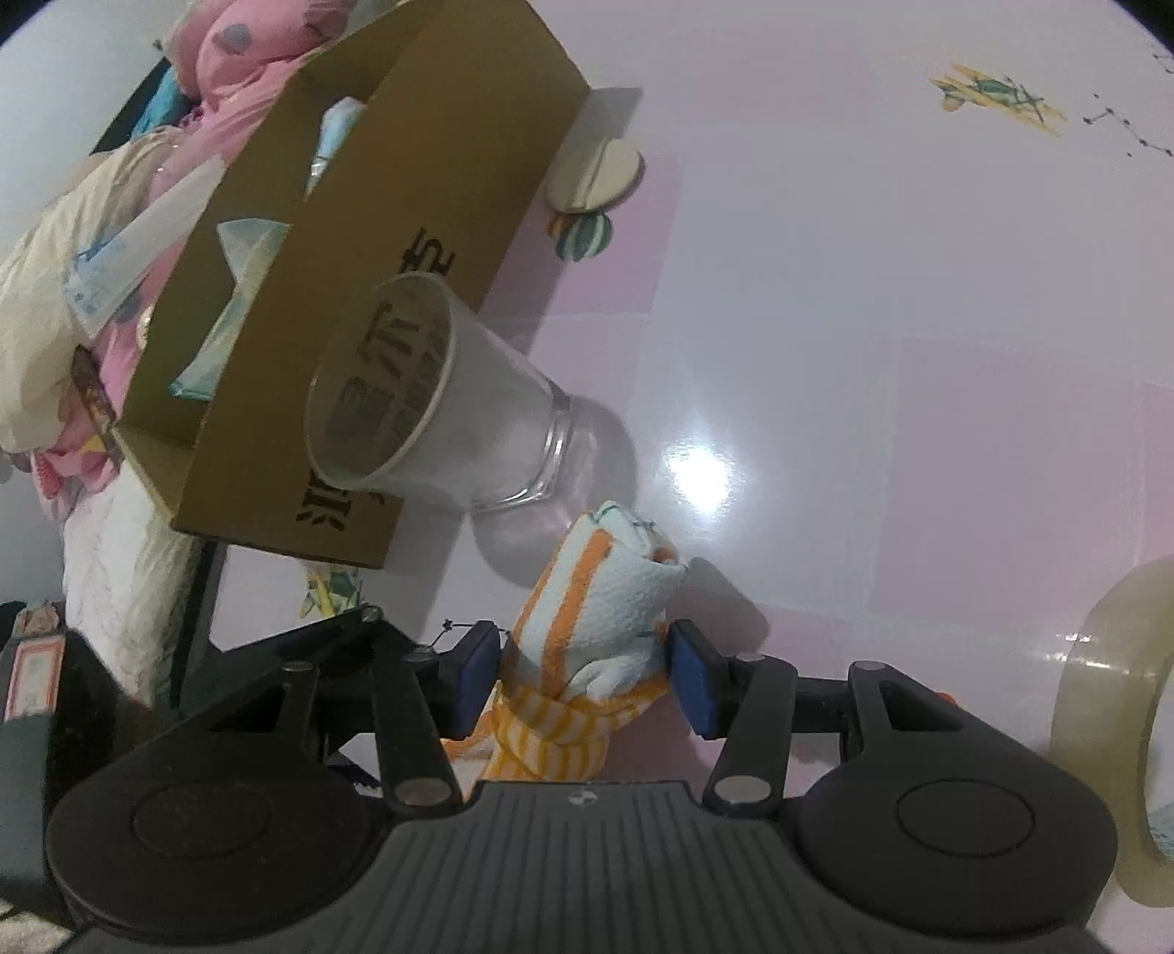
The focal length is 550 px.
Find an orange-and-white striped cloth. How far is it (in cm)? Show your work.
Pixel: (585, 654)
Edge pixels: (513, 629), (648, 706)
Span in the image = √((648 - 513)² + (706 - 629)²) = 155 px
True span ≈ 3.7 cm
Distance = focal length × true span / span in the image = 550 × 3.7 / 155 = 13.1 cm
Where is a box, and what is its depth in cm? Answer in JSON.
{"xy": [470, 91], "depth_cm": 19.9}
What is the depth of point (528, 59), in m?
0.217
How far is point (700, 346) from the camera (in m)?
0.196
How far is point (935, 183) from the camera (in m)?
0.159
